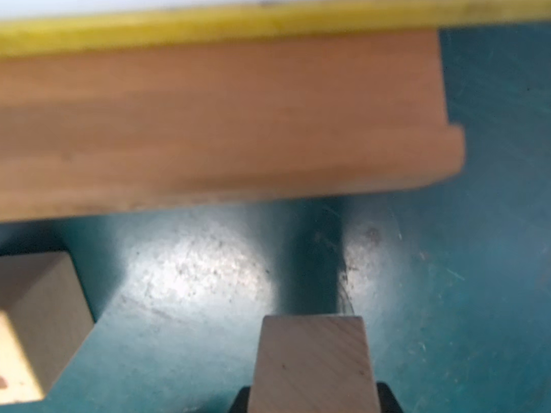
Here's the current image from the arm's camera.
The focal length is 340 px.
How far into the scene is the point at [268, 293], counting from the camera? I'd estimate 12.3 cm.
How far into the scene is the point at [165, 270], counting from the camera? I'd estimate 12.1 cm.
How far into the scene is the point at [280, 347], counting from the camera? I'd estimate 9.0 cm.
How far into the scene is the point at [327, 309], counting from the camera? I'd estimate 12.5 cm.
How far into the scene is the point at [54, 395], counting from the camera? I'd estimate 14.0 cm.
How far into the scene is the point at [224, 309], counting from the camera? I'd estimate 12.6 cm.
